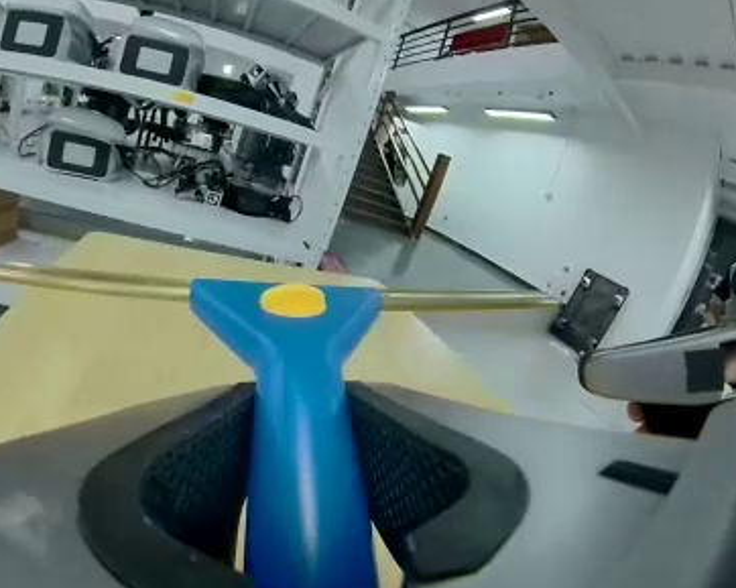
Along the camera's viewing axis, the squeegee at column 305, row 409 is 0.3 feet out.
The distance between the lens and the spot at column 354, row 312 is 0.4 feet.
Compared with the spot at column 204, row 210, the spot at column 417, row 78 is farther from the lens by 12.1 feet.
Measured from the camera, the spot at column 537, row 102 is 13.0 feet away.
